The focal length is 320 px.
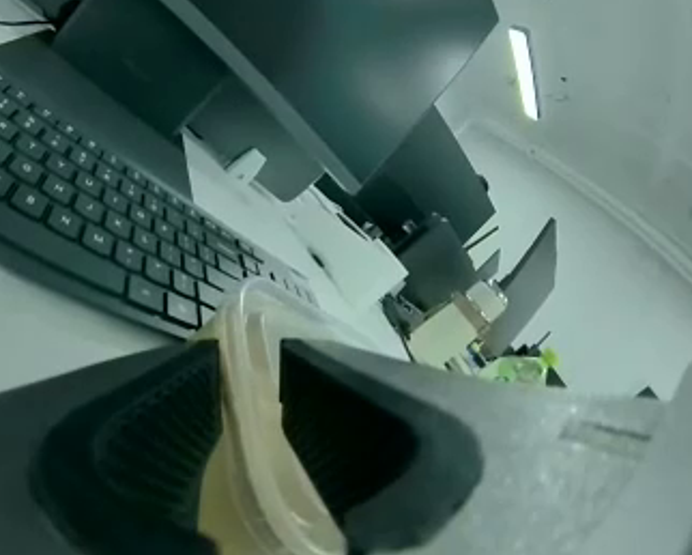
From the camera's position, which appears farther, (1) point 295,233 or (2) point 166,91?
(1) point 295,233

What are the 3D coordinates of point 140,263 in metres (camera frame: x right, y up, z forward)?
(-0.101, 0.002, 0.143)

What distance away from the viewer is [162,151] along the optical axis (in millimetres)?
256

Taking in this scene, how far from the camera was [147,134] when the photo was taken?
9.75 inches

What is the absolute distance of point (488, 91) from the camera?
337.6 cm

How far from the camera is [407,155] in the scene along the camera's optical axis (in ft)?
2.88

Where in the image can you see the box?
(256, 444)

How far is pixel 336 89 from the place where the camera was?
277 millimetres

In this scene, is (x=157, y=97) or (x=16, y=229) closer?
(x=16, y=229)

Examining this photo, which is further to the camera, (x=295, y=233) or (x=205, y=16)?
(x=295, y=233)

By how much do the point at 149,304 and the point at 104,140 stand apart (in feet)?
0.47

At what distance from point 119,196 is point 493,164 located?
411.6 centimetres

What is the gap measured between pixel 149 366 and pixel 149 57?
0.977 ft

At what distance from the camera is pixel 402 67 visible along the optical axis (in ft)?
1.00

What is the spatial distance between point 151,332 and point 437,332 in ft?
1.90

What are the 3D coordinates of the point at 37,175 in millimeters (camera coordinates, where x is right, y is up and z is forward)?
(-139, 39, 100)

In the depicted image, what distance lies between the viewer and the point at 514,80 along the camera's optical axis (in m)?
3.00

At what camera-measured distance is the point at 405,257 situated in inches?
33.53
